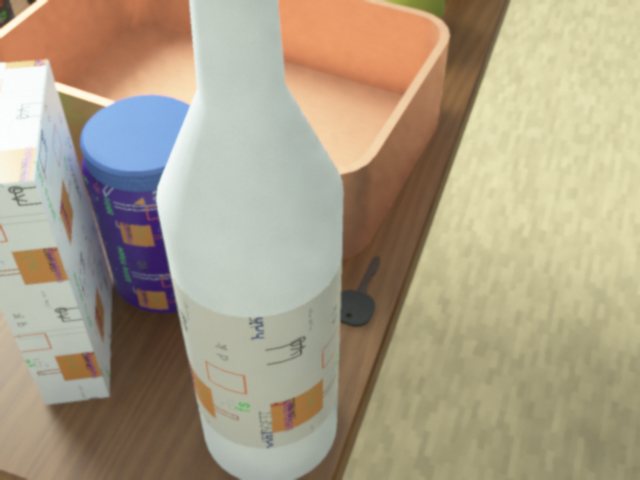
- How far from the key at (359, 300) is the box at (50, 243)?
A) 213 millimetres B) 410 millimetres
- A)
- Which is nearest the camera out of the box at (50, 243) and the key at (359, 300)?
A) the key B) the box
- B)
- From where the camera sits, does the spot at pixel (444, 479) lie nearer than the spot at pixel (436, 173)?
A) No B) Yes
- A)
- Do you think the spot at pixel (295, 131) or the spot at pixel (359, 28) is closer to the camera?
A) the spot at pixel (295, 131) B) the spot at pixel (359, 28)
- A)
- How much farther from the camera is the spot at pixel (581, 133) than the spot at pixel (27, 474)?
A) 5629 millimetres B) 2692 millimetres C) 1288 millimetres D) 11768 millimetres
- C)
